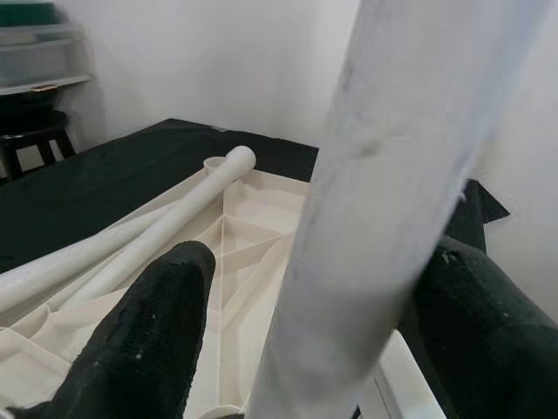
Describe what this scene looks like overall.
A ribbed, cream-coloured plastic panel lies on a dark cloth, with white tubes resting on it. Another pale tube stands out close to the camera between two dark gripper fingers. Behind is a plain light wall, with a dark stool and clear plastic storage at the left.
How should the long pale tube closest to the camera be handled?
Grip it firmly around its round sides and move it slowly so its ends don't knock into anything nearby.
Given the spot at pixel (32, 82) and the spot at pixel (425, 135), return the one farther from the camera.
the spot at pixel (32, 82)
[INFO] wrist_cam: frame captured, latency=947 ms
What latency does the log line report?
The log line reports a latency of 947 ms.
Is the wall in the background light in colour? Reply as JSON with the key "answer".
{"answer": "yes"}
Depth to the spot at pixel (330, 273), please.
76 mm
